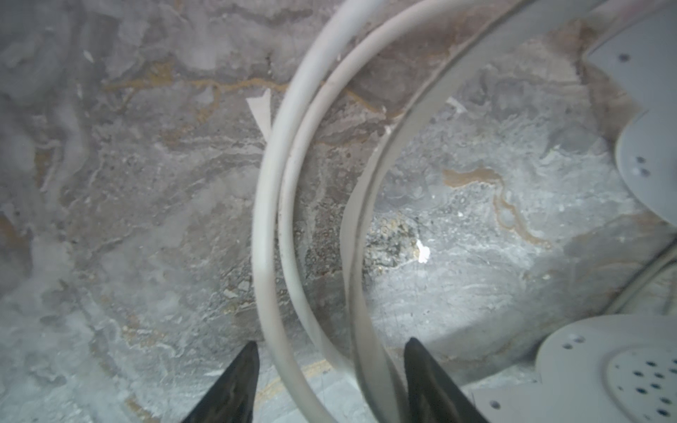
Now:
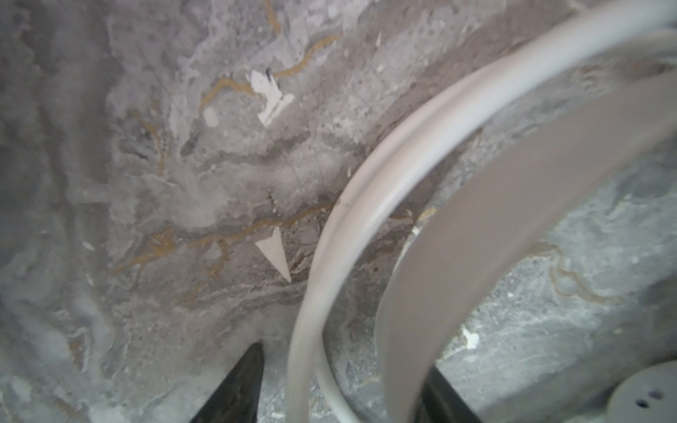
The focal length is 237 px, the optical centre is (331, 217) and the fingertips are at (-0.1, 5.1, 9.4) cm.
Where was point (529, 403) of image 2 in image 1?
[469, 337]
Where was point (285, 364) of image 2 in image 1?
[249, 234]
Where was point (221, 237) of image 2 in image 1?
[217, 83]
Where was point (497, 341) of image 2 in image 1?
[445, 260]
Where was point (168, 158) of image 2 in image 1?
out of view
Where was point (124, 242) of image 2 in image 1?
[125, 62]
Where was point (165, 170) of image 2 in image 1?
[181, 5]
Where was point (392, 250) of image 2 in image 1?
[365, 140]
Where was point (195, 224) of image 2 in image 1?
[196, 64]
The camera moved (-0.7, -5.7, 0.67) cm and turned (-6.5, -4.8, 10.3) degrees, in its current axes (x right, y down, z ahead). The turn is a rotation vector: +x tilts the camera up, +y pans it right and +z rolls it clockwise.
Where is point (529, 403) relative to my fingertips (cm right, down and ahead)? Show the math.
Match in image 1: (469, 337)
Lens distortion: small
Without the rotation = (469, 337) rotated by (6.5, 4.8, -10.3) degrees = (507, 283)
Shift in y = 283 - 403 = -120 px
Pixels from centre = 283 - 217 = 66 px
Depth = (focal length × move down - pixels from centre × move ahead) / shift = (237 × (-5.7) - 66 × 0.67) / (-120) = (-1350.9 - 44.22) / (-120) = -1395.12 / (-120) = 11.6 cm
Right of the camera ≈ 9.7 cm
Down from the camera ≈ 8.5 cm
From the fingertips = (right, down, depth) - fingertips = (9.7, 8.5, 11.6) - (-0.1, 5.1, 9.4) = (9.8, 3.4, 2.2) cm
Between the fingers? no
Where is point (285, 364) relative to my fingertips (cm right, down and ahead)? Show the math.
Match in image 1: (249, 234)
Lens distortion: small
Without the rotation = (249, 234) rotated by (6.5, 4.8, -10.3) degrees = (273, 219)
Shift in y = 219 - 364 = -145 px
Pixels from centre = 219 - 217 = 2 px
Depth = (focal length × move down - pixels from centre × move ahead) / shift = (237 × (-5.7) - 2 × 0.67) / (-145) = (-1350.9 - 1.34) / (-145) = -1352.24 / (-145) = 9.3 cm
Right of the camera ≈ -1.8 cm
Down from the camera ≈ 5.4 cm
From the fingertips = (right, down, depth) - fingertips = (-1.8, 5.4, 9.3) - (-0.1, 5.1, 9.4) = (-1.7, 0.3, -0.1) cm
Between the fingers? yes
